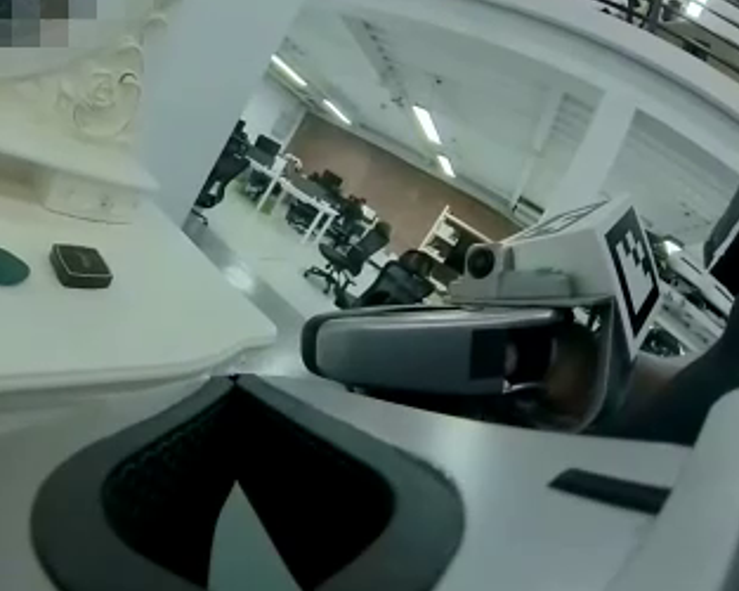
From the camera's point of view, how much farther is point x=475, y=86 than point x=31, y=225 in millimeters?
2783
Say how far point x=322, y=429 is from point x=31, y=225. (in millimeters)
493
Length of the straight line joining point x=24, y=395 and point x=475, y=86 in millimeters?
3740
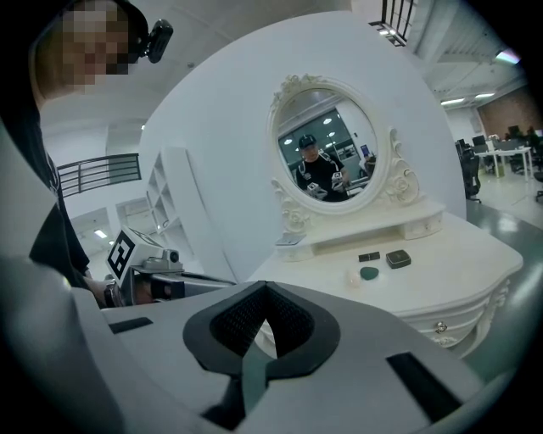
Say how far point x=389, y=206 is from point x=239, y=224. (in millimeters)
882
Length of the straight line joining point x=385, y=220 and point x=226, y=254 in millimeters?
1139
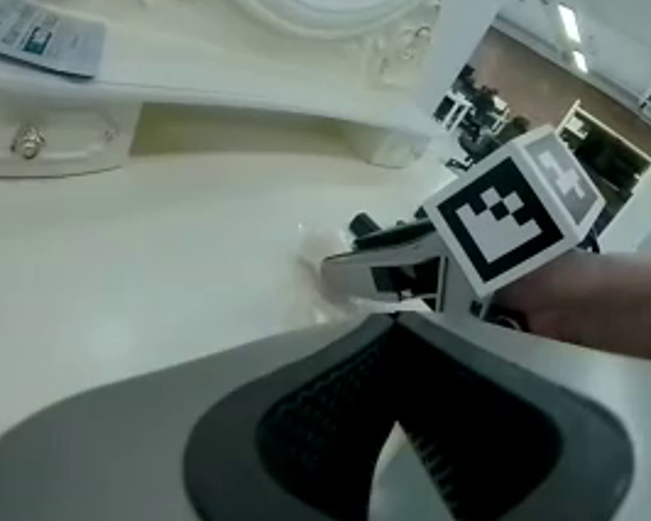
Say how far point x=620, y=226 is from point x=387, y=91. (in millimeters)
2295
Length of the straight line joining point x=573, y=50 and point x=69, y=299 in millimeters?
4830
